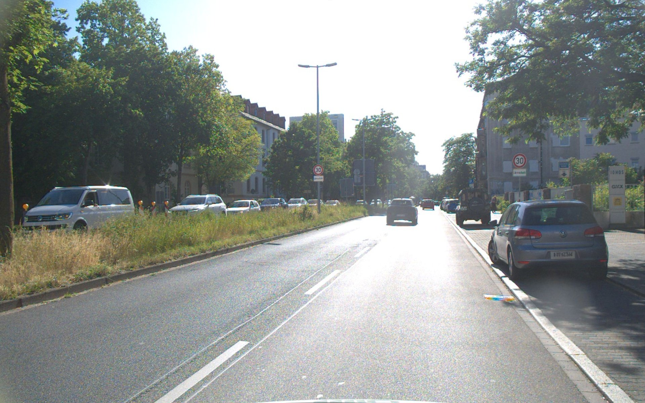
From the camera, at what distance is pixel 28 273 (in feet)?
27.5

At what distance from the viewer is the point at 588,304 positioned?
808 cm

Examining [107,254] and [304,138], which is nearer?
[107,254]

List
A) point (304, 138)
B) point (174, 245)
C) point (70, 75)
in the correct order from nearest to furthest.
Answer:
1. point (174, 245)
2. point (70, 75)
3. point (304, 138)

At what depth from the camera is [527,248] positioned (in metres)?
10.1

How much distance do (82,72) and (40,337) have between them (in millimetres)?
34673

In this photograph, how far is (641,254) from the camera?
13.2 meters

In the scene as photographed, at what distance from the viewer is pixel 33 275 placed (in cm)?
840

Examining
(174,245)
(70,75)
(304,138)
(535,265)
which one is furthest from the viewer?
(304,138)

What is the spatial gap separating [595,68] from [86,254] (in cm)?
1348

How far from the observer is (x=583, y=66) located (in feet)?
48.3

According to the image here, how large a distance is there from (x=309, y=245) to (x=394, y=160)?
199 ft

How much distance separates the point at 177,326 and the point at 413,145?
6065 cm

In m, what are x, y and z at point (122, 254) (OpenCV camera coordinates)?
(-4.11, 1.07, 10.85)

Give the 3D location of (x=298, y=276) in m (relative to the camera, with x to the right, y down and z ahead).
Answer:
(-0.58, 1.49, 10.90)

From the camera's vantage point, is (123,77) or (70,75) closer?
(70,75)

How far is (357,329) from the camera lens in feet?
21.1

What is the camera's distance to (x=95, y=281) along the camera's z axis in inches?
363

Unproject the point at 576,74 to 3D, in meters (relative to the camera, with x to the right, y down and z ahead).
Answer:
(7.07, -3.36, 15.39)

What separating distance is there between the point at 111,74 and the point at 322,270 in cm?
3194

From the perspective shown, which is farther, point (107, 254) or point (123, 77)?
point (123, 77)

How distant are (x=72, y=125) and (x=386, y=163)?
129 ft

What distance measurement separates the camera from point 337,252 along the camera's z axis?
15502 millimetres
